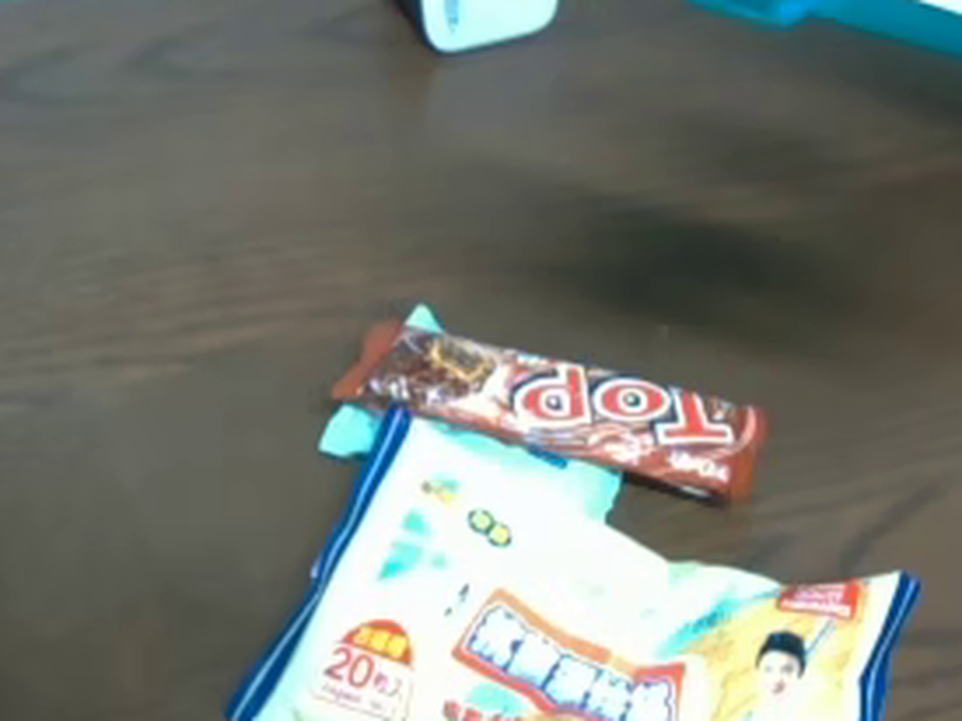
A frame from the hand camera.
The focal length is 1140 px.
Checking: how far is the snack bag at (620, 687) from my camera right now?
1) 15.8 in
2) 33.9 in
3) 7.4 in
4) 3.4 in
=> 1
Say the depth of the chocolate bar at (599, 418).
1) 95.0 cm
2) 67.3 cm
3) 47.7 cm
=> 3
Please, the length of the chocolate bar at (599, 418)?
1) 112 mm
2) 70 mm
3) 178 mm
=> 3
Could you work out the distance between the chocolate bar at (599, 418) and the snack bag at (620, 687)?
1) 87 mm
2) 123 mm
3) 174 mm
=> 2
